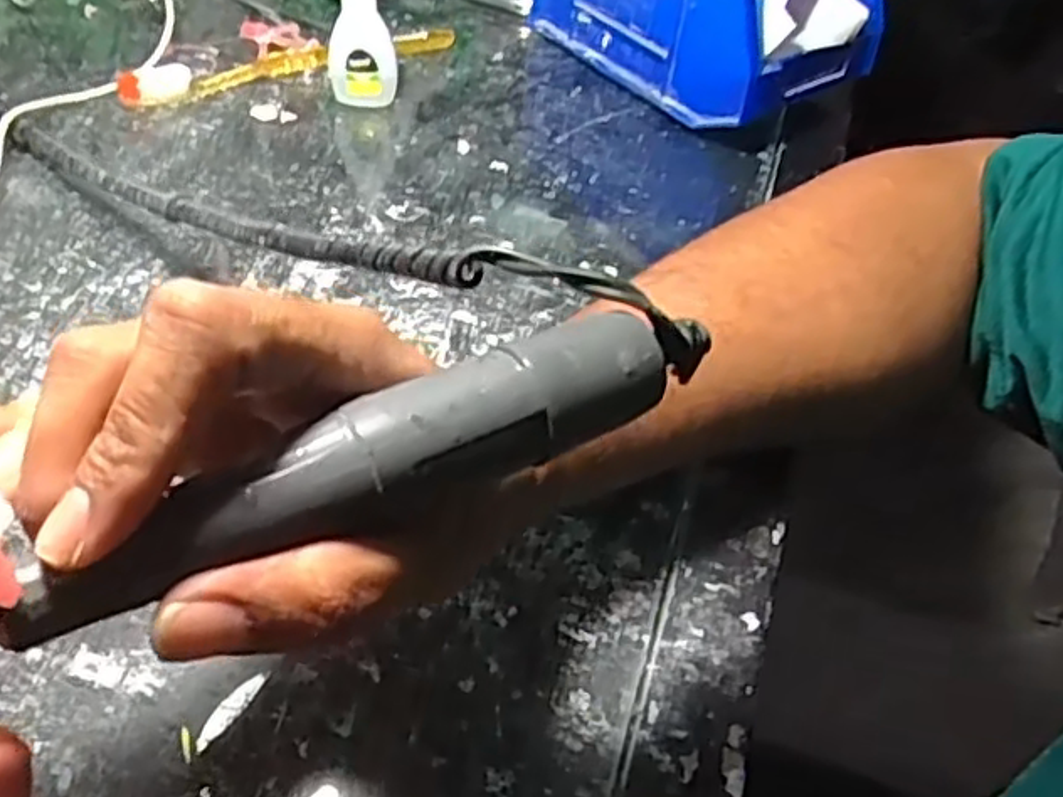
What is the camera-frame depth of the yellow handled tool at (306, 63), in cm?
51.7
